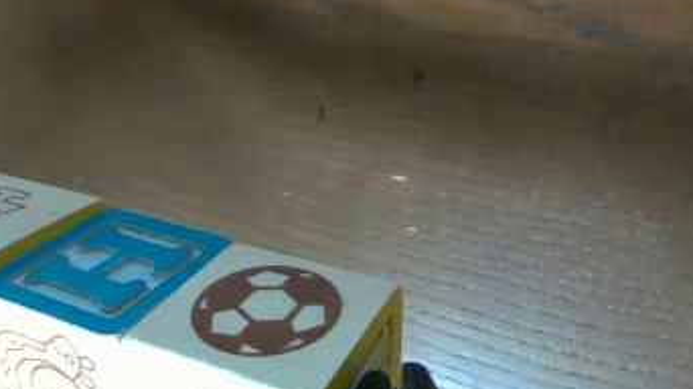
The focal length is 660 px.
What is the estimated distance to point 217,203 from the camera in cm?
25.2

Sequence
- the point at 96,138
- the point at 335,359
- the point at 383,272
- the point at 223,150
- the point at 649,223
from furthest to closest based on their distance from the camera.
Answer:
1. the point at 96,138
2. the point at 223,150
3. the point at 383,272
4. the point at 649,223
5. the point at 335,359

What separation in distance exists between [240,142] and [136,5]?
80mm

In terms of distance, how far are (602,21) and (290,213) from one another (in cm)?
12.3

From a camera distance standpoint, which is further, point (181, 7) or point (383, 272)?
point (181, 7)

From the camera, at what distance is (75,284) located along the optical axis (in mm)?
114

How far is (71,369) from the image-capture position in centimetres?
10.6

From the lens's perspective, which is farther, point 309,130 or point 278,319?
point 309,130

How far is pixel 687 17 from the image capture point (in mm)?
187

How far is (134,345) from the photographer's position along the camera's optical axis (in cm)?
9.8

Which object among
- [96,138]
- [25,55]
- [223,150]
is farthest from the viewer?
[25,55]

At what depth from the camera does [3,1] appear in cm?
31.1

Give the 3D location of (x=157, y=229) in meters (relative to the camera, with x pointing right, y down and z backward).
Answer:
(-0.037, 0.007, -0.130)

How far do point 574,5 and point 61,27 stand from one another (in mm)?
218

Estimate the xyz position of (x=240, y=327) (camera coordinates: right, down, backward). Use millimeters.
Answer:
(-16, 20, -100)

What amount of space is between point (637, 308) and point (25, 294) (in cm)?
15.9

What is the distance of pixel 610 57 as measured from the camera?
0.641 ft

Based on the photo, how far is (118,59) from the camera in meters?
0.278

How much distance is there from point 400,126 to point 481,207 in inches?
1.55

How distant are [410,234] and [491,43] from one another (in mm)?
68

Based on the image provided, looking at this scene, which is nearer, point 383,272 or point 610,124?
point 610,124

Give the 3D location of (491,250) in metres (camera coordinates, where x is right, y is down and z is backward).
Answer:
(0.046, 0.018, -0.207)

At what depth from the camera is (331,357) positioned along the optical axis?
0.094 m
